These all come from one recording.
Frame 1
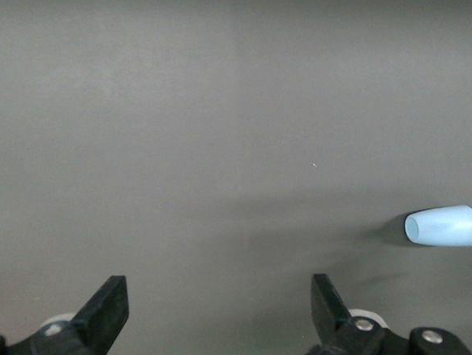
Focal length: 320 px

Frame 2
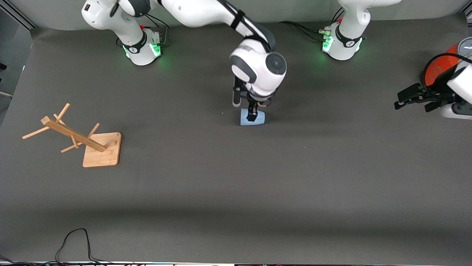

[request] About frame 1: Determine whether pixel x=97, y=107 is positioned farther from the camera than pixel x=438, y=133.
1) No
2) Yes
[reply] 1)
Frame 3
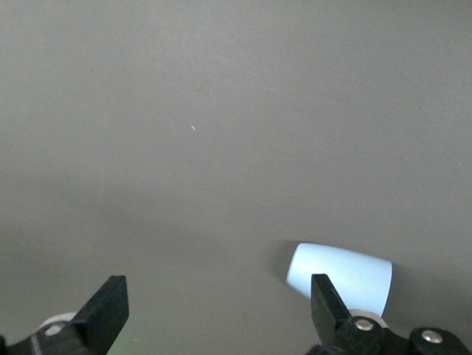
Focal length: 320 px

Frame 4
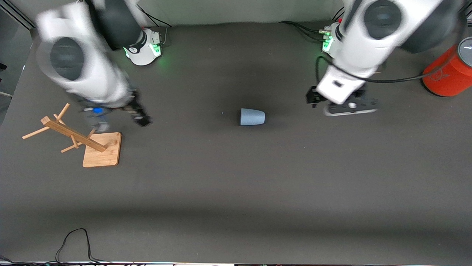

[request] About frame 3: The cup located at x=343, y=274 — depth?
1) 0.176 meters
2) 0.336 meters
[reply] 2)
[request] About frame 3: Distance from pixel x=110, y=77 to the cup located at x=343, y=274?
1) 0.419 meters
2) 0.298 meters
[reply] 1)
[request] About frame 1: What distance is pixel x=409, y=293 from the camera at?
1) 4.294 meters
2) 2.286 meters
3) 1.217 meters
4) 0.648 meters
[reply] 4)
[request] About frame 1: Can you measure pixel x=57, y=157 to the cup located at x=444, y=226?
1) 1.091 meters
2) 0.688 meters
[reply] 2)
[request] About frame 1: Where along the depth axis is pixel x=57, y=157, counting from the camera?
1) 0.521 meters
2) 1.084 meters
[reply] 1)
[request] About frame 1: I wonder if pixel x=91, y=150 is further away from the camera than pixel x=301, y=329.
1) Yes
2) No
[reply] 2)
